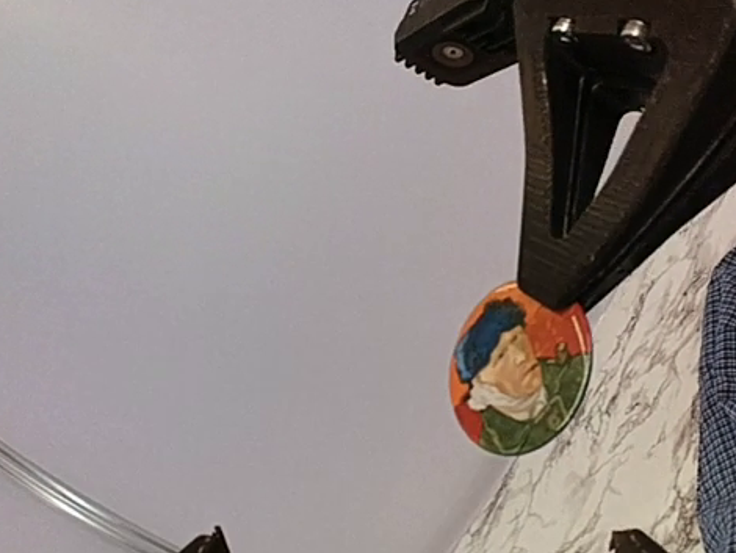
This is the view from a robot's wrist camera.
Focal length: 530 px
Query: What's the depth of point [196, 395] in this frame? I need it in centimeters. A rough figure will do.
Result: 64
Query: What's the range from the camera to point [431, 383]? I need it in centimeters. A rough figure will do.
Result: 64
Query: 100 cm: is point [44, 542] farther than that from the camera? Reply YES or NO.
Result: NO
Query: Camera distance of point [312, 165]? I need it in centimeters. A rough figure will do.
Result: 61
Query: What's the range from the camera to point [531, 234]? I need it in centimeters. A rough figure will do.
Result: 12
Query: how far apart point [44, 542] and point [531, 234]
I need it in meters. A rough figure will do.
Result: 0.74
